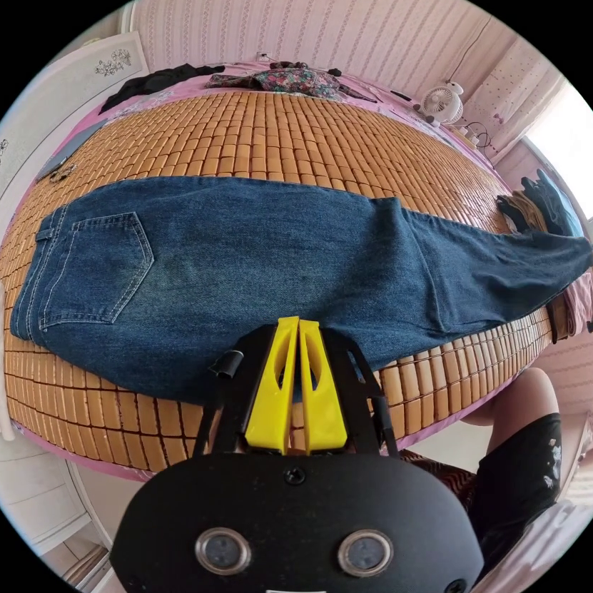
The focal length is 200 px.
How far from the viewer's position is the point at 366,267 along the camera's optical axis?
0.213 m

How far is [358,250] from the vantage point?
0.732 feet

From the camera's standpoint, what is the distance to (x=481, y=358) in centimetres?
21.8

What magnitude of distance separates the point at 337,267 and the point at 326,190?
0.123 meters

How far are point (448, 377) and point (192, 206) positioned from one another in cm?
37.4

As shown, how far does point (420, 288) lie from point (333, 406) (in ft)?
0.697

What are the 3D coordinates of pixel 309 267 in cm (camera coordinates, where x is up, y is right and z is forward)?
(3.0, 1.3, 20.3)

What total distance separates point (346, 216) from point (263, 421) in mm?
241

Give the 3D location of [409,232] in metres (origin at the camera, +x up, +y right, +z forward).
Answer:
(0.094, 0.160, 0.253)

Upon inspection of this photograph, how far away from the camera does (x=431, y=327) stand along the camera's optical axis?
0.209 meters

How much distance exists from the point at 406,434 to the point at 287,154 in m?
0.446

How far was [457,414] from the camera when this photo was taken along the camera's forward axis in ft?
0.618

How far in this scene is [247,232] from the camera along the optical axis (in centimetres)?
20.4

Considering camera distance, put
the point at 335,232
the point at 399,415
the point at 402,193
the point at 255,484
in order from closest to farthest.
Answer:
the point at 255,484
the point at 399,415
the point at 335,232
the point at 402,193

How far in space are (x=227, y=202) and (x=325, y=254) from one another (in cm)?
12.7

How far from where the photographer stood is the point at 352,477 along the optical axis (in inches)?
1.54

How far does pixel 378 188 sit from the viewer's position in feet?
1.027

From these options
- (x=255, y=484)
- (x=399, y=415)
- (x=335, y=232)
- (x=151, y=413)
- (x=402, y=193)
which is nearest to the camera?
(x=255, y=484)

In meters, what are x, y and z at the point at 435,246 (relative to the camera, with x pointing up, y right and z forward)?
(0.083, 0.214, 0.263)

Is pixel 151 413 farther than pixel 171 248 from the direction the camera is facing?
No

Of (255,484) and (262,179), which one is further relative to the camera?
(262,179)

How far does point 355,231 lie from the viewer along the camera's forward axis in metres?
0.234
